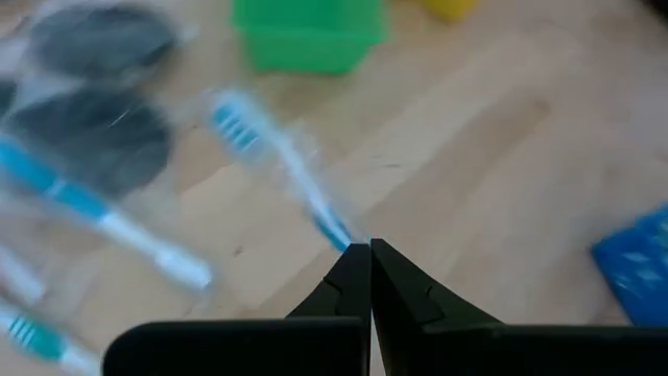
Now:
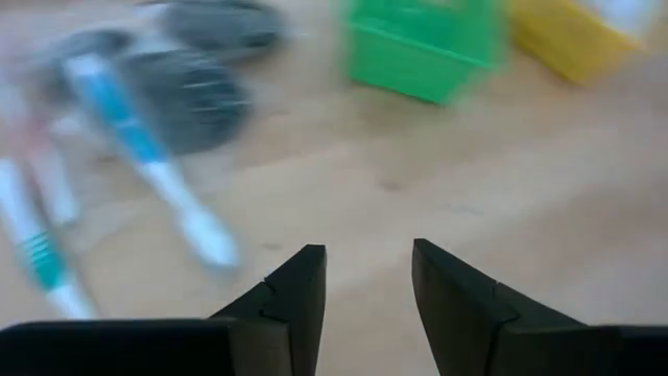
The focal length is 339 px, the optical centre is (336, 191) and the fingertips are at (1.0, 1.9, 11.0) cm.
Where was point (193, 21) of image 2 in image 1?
[73, 49]
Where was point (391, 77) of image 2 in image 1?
[295, 63]
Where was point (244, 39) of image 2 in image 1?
[137, 56]
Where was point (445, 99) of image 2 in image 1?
[348, 70]
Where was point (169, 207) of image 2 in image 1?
[135, 252]
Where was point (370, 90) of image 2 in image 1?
[277, 75]
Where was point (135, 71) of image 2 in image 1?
[36, 127]
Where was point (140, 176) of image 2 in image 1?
[93, 233]
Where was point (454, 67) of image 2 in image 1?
[352, 45]
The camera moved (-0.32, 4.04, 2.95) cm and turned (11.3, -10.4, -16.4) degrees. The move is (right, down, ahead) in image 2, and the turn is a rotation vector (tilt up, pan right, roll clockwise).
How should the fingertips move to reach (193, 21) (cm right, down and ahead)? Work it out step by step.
Match in image 1: (73, 49)
Lens distortion: small
Corrected for the turn = (73, 49) rotated by (-11.3, 10.4, 16.4) degrees = (206, 83)
Shift in y = 83 - 21 = 62 px
Pixels from centre = 83 - 191 = -108 px
Depth = (focal length * move down - pixels from centre * move ahead) / shift = (339 * 4.04 - (-108) * 2.95) / 62 = (1369.56 - (-318.6)) / 62 = 1688.16 / 62 = 27.2 cm
Right of the camera: about -11.7 cm
Down from the camera: about -13.8 cm
From the fingertips = (right, down, depth) - fingertips = (-11.7, -13.8, 27.2) - (1.0, 1.9, 11.0) = (-12.7, -15.7, 16.2) cm
Is that point where the fingertips would close? no
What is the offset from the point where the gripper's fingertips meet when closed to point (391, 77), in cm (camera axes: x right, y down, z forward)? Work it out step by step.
Match in image 1: (295, 63)
Lens distortion: small
Corrected for the turn = (295, 63) rotated by (-11.3, 10.4, 16.4) degrees = (383, 137)
Shift in y = 137 - 77 = 60 px
Pixels from centre = 137 - 191 = -54 px
Depth = (focal length * move down - pixels from centre * move ahead) / shift = (339 * 4.04 - (-54) * 2.95) / 60 = (1369.56 - (-159.3)) / 60 = 1528.86 / 60 = 25.5 cm
Right of the camera = (x - centre x) * depth / focal length = (391 - 336) * 25.5 / 339 = 4.1 cm
Down from the camera = (y - centre y) * depth / focal length = (77 - 191) * 25.5 / 339 = -8.6 cm
From the fingertips = (right, down, depth) - fingertips = (4.1, -8.6, 25.5) - (1.0, 1.9, 11.0) = (3.1, -10.5, 14.5) cm
Is that point where the fingertips would close? no
